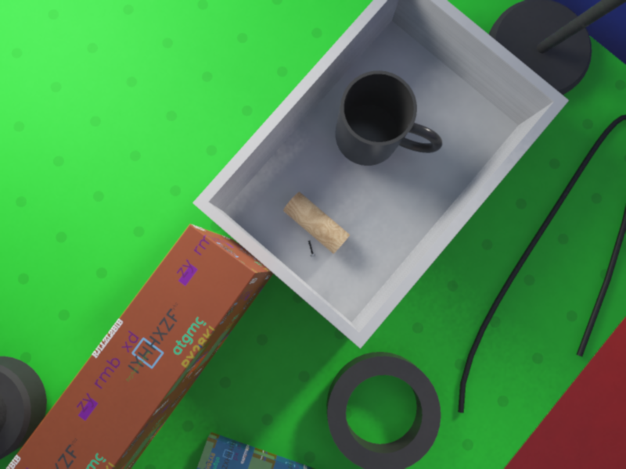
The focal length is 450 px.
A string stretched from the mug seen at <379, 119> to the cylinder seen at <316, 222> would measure 5.3 in.
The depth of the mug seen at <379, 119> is 19.3 in.
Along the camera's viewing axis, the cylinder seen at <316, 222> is 18.1 in out.
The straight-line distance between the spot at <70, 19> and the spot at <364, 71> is 12.9 in.
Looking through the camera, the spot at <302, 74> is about 19.7 in away.
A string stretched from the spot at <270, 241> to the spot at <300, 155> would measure 3.9 in.
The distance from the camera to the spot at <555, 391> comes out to 18.8 in.
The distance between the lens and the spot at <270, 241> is 19.0 in.
